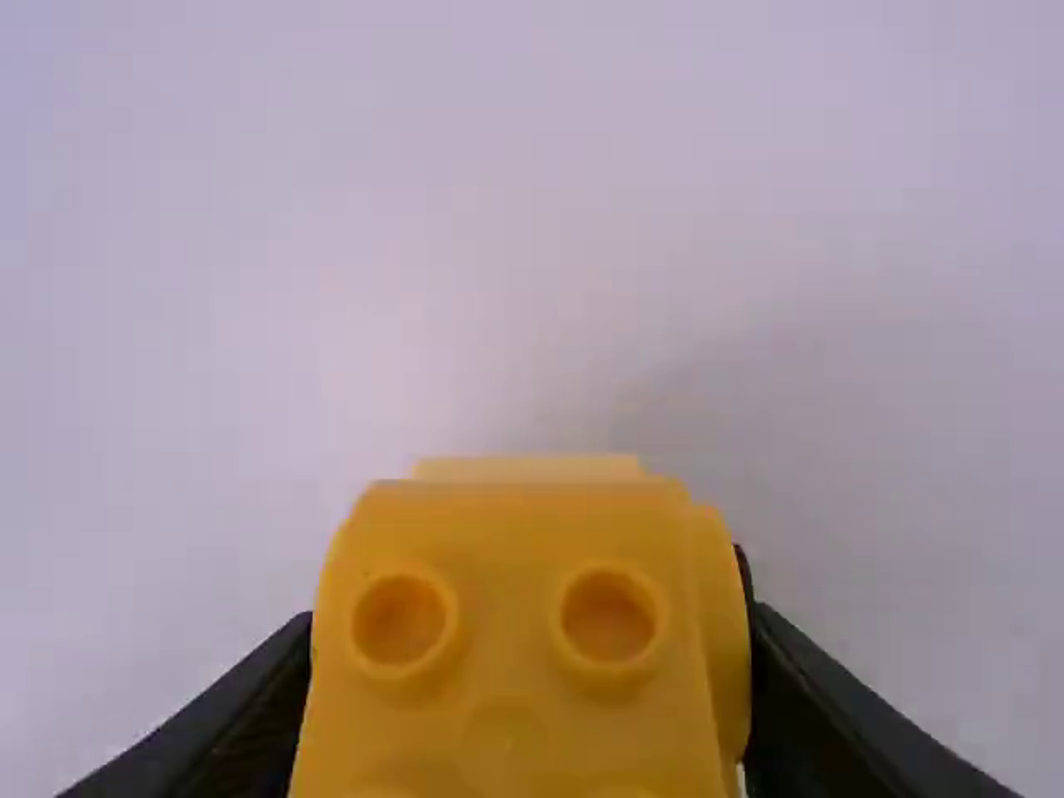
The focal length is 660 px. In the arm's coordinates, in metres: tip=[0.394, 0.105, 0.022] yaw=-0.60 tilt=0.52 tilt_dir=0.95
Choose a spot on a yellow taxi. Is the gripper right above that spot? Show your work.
Yellow taxi: at (499, 740)
Going straight down, the gripper lands at: (538, 645)
Error right in the picture ≈ -0.003 m
Error up in the picture ≈ 0.001 m
Picture right, in the arm's axes = (cos(yaw), sin(yaw)) = (cos(-0.60), sin(-0.60)) = (0.825, -0.565)
Picture up, in the arm's axes = (-sin(yaw), cos(yaw)) = (0.565, 0.825)
Move = error right * picture right + error up * picture up = -0.003 * (0.825, -0.565) + 0.001 * (0.565, 0.825) = (-0.002, 0.003) m
Goal = tip + move = (0.394, 0.105) + (-0.002, 0.003) = (0.392, 0.108) m
Length of the move = sqrt((-0.002)^2 + 0.003^2) = 0.004 m
Lined up (within 0.02 m)? 0.004 < 0.02, so yes
